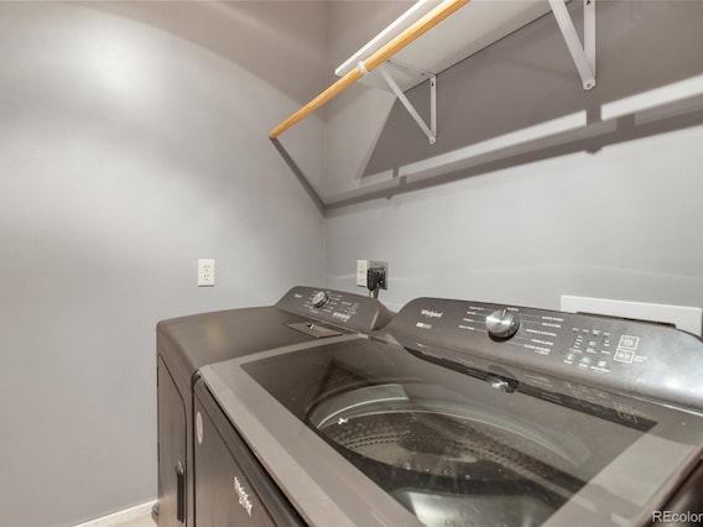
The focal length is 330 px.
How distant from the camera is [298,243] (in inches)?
71.9

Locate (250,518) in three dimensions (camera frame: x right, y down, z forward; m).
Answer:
(-0.14, 0.35, 0.44)

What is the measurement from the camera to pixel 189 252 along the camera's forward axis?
1.51 meters

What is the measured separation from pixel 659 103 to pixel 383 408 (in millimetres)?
882

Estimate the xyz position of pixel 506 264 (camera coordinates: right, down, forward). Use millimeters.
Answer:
(477, 2, 1037)

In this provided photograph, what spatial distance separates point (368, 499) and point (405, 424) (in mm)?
240

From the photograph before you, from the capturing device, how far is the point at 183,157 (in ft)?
4.86

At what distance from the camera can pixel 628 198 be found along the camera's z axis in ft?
2.62

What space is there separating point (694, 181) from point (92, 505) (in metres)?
2.20

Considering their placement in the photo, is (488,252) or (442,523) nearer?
(442,523)

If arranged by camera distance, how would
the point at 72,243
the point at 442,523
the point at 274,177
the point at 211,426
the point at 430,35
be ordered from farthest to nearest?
the point at 274,177 → the point at 72,243 → the point at 430,35 → the point at 211,426 → the point at 442,523

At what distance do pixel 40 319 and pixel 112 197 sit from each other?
0.54 m

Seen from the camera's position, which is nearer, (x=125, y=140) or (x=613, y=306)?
(x=613, y=306)

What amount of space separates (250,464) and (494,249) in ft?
3.01

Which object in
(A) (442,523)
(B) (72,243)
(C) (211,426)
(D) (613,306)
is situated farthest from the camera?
(B) (72,243)

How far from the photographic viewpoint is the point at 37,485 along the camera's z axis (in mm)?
1212

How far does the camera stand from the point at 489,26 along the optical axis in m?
0.98

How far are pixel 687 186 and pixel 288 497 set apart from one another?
950 millimetres

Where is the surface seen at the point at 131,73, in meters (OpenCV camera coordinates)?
(-0.94, -0.81, 1.37)

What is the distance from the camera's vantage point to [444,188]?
1215 mm

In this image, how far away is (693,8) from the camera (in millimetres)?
705

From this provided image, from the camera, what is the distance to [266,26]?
1698 millimetres

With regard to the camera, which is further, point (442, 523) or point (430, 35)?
point (430, 35)
